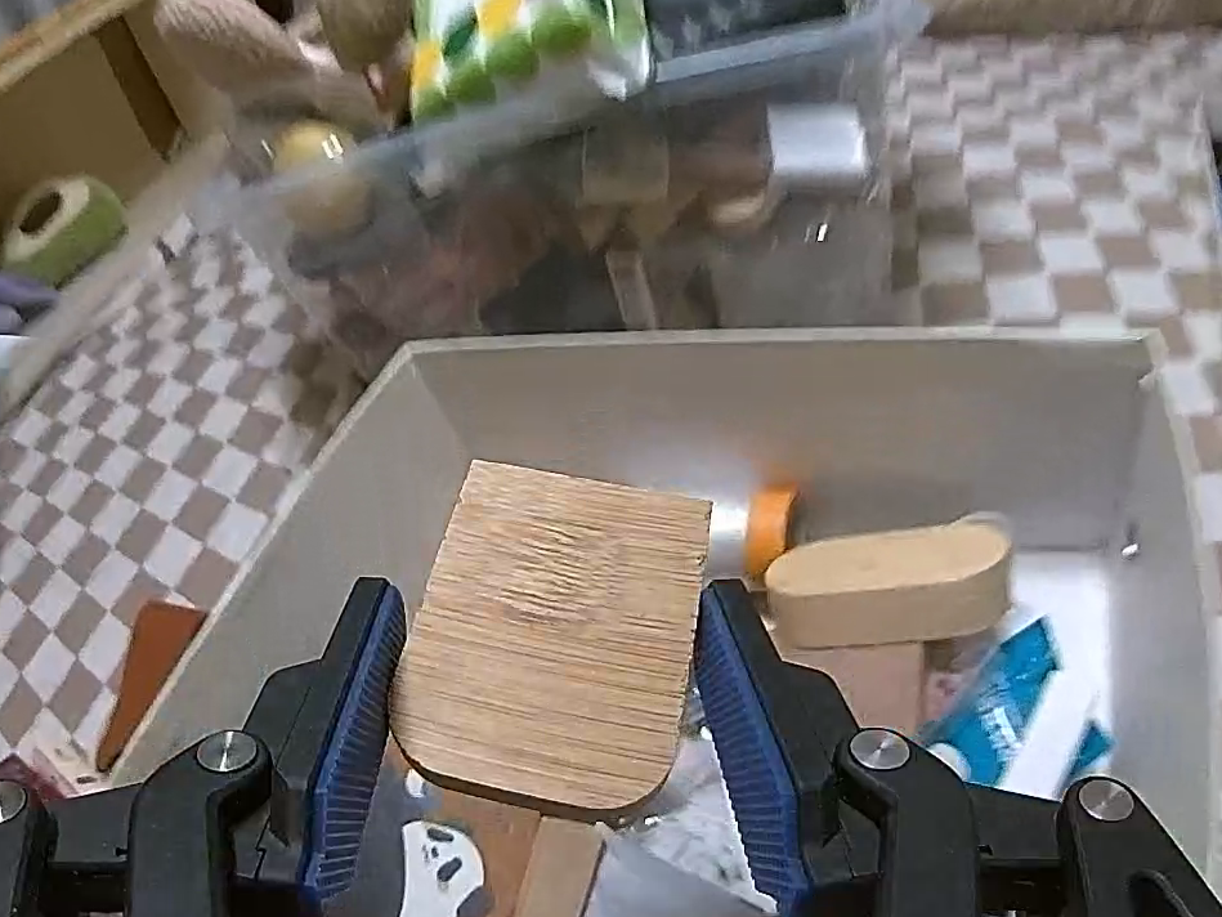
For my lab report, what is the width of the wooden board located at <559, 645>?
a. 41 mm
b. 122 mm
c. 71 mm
a.
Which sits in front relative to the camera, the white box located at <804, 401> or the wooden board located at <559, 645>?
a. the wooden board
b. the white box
a.
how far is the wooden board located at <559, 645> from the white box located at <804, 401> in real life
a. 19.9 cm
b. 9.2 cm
a.
